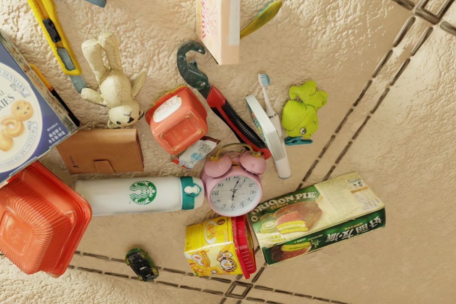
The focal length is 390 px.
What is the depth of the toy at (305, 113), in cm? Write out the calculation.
Edge pixels: (311, 80), (293, 137)
Physical size across the view ≈ 10.5 cm
Apparent size = √((311 - 293)² + (137 - 80)²) = 60 px
Distance = focal length · physical size / apparent size = 390 · 10.5 / 60 = 68.2 cm
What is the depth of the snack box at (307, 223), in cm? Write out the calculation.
Edge pixels: (256, 238), (378, 197)
Physical size across the view ≈ 25.3 cm
Apparent size = √((378 - 256)² + (238 - 197)²) = 129 px
Distance = focal length · physical size / apparent size = 390 · 25.3 / 129 = 76.5 cm
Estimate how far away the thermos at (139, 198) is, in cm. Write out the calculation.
Edge pixels: (75, 190), (203, 185)
Physical size across the view ≈ 23.0 cm
Apparent size = √((203 - 75)² + (190 - 185)²) = 128 px
Distance = focal length · physical size / apparent size = 390 · 23.0 / 128 = 70.1 cm
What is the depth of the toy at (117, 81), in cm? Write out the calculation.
Edge pixels: (112, 33), (112, 128)
Physical size across the view ≈ 14.3 cm
Apparent size = 128 - 33 = 95 px
Distance = focal length · physical size / apparent size = 390 · 14.3 / 95 = 58.7 cm
